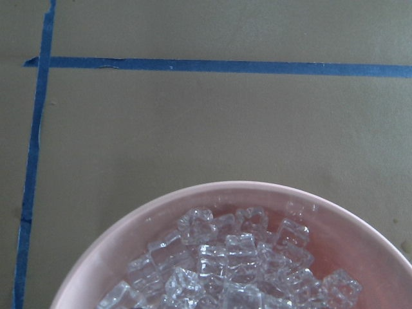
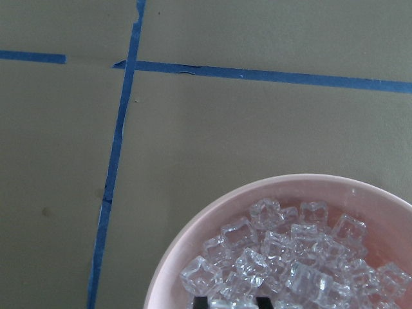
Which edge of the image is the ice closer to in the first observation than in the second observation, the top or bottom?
Top.

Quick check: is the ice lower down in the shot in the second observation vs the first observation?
Yes.

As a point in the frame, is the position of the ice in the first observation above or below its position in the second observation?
Above.

